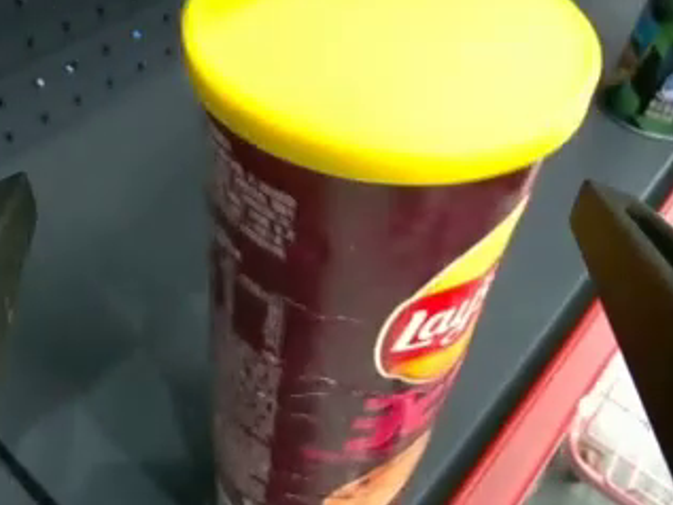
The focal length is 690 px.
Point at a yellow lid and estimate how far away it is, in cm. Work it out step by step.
Position in the image: (395, 58)
Opposite edges: (187, 57), (599, 57)
Size in pixels = 599 - 187 = 412 px
Physical size ≈ 6.9 cm
Distance = focal length · physical size / size in pixels = 690 · 6.9 / 412 = 11.6 cm
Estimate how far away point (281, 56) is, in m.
0.113
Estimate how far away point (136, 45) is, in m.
0.445
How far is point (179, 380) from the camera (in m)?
0.314
